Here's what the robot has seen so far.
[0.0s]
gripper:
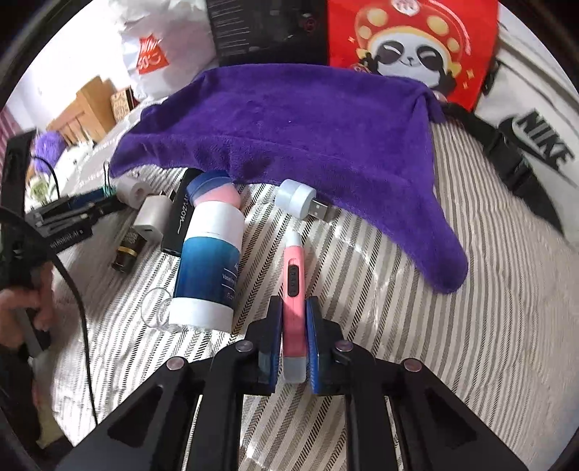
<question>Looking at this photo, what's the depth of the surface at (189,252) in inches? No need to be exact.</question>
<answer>4 inches</answer>
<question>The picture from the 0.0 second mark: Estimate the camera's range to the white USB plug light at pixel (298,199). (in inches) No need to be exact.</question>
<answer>5 inches</answer>
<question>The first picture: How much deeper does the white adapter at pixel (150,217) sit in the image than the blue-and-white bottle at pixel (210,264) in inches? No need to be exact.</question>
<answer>1 inch</answer>
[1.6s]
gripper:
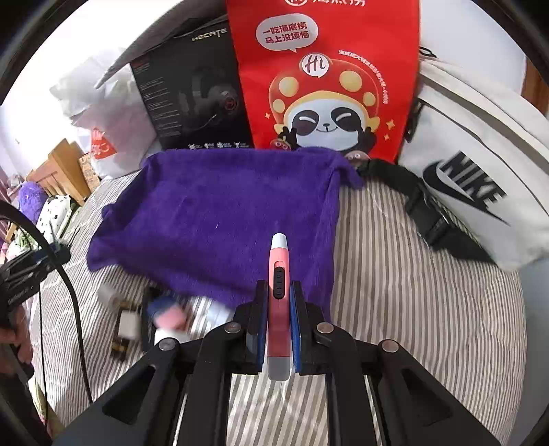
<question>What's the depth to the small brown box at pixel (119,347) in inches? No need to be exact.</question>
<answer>7 inches</answer>
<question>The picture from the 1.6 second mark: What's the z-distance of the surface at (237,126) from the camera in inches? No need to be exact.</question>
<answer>12 inches</answer>
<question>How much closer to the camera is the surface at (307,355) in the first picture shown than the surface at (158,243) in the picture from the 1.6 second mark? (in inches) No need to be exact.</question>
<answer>6 inches</answer>
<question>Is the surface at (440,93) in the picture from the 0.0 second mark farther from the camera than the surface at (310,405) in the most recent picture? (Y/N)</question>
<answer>Y</answer>
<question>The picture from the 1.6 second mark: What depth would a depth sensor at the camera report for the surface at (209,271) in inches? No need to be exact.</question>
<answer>9 inches</answer>
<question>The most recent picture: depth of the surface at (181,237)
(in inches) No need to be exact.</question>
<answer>10 inches</answer>
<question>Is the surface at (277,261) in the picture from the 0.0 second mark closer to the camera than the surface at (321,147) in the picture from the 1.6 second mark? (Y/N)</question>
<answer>Y</answer>
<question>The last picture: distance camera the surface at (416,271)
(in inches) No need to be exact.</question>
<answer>8 inches</answer>
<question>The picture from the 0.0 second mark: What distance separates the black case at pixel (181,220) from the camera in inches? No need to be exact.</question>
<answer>6 inches</answer>
